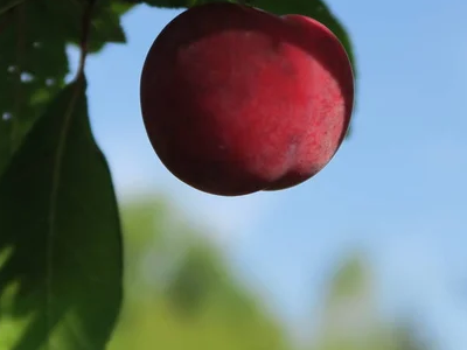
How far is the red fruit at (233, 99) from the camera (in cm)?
30.6
